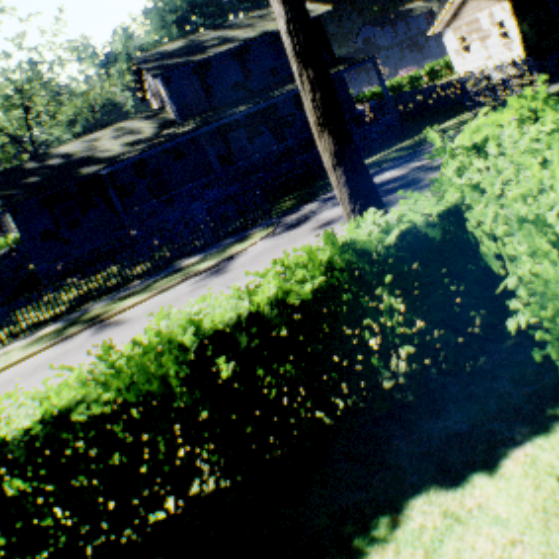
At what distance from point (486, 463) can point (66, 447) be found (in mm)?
4279

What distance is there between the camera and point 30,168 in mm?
36400

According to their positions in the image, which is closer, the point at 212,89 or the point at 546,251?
the point at 546,251

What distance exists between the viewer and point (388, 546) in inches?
253

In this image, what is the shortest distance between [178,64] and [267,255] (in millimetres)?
18762

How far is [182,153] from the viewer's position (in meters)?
35.2

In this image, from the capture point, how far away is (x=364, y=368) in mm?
7756

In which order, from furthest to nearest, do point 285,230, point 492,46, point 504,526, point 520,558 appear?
point 492,46 > point 285,230 > point 504,526 > point 520,558

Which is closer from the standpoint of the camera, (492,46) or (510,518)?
(510,518)

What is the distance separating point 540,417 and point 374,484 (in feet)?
6.23

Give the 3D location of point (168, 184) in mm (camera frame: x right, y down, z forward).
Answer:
(-6205, -5594, 35593)

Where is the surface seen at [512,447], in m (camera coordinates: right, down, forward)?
(2.38, 1.61, 6.81)

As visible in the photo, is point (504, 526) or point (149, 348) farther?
point (149, 348)

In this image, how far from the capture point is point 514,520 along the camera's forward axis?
5.97 metres

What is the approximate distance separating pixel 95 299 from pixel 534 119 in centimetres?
1918

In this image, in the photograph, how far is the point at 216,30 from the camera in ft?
126

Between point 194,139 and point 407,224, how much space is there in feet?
95.8

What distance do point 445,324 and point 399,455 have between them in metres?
1.68

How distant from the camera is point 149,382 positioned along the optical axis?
7.11 metres

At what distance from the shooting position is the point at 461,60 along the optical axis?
47.0 m

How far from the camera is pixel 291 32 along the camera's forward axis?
1076cm

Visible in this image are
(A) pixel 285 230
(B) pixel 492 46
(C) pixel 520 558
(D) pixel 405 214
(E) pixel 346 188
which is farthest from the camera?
(B) pixel 492 46

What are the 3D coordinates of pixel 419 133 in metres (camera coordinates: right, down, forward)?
(7.05, -7.46, 30.62)
